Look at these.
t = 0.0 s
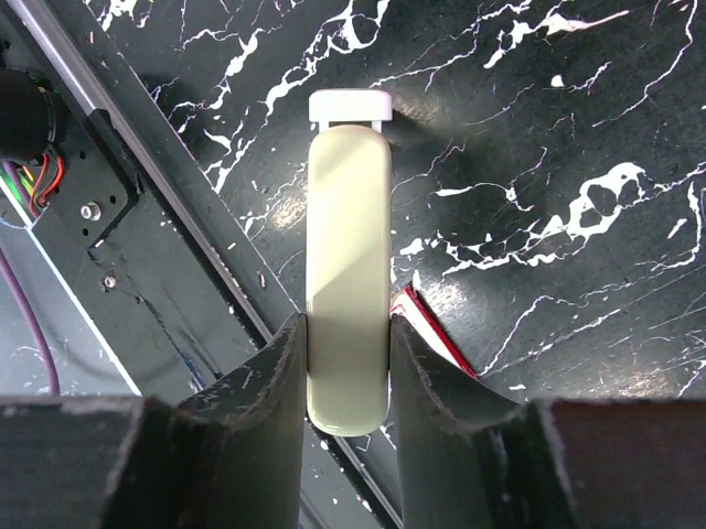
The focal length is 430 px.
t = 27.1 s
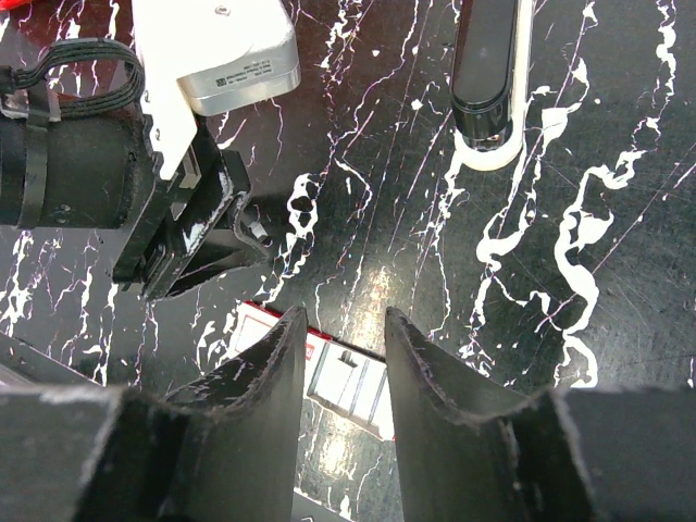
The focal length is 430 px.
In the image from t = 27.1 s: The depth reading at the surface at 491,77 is 18.7 centimeters.
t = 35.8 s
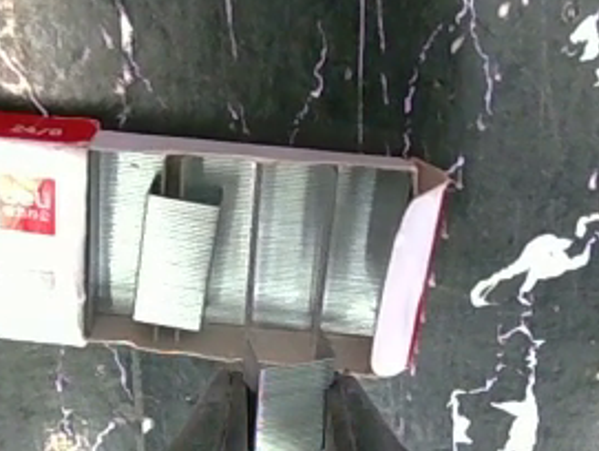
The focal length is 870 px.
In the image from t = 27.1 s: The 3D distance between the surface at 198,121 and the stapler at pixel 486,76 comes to 12.5 centimeters.
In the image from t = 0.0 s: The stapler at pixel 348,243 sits 14.2 centimeters from the camera.
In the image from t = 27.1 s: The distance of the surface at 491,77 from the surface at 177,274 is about 17.5 centimeters.
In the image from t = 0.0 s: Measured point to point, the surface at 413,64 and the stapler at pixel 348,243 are 14.0 centimeters apart.
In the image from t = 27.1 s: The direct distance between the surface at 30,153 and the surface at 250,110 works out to 18.3 centimeters.
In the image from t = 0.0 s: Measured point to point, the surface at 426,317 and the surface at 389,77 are 13.6 centimeters apart.
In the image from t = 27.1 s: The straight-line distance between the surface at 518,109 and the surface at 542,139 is 2.2 centimeters.
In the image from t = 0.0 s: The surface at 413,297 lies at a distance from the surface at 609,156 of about 12.3 centimeters.
